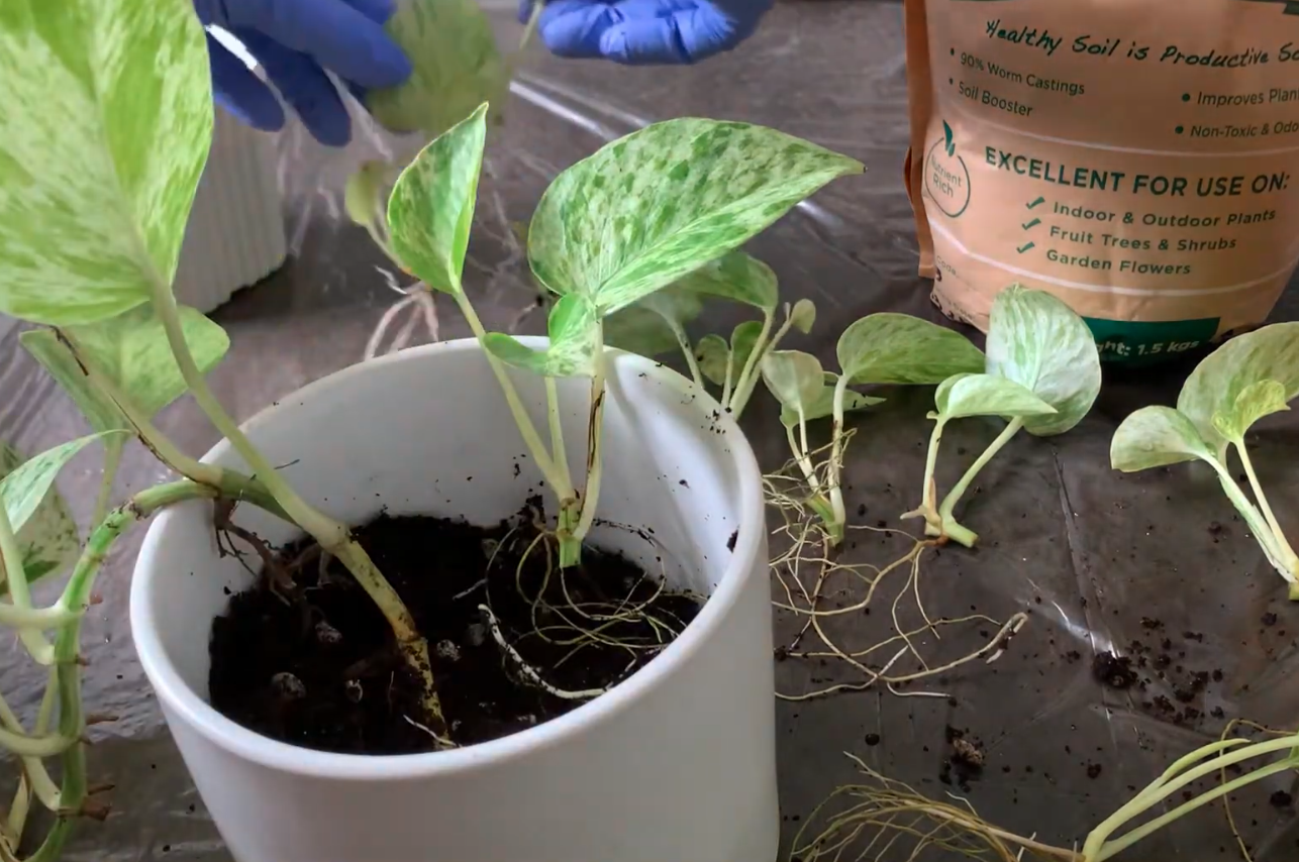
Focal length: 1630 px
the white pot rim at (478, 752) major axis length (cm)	12.4
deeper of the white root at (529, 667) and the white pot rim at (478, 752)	white root
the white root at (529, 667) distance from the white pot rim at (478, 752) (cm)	7.7
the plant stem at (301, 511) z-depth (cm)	34.5
